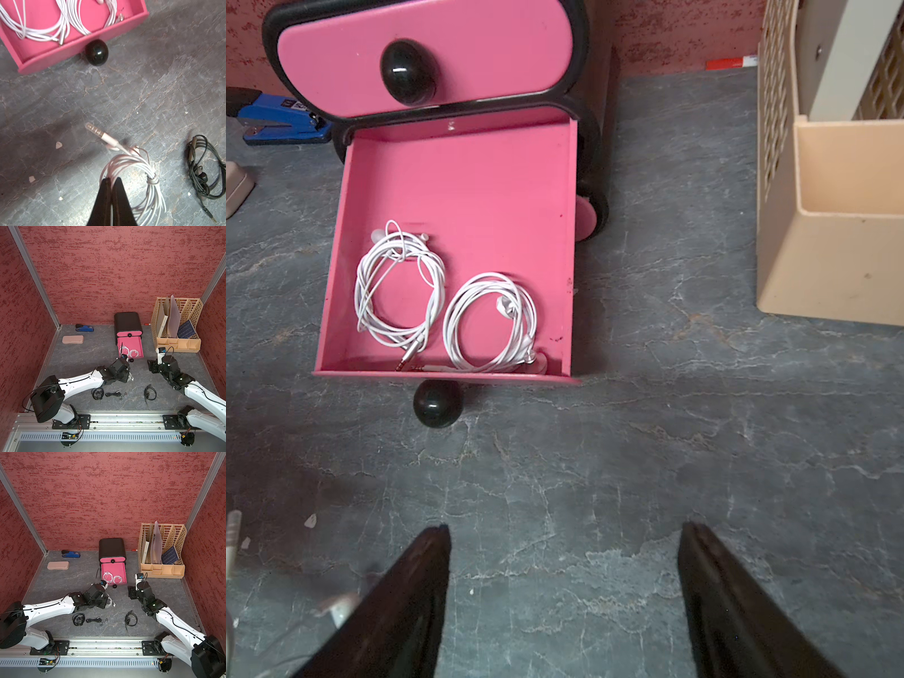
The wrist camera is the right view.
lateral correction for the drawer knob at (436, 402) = left
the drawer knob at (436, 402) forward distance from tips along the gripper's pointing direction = 0.123 m
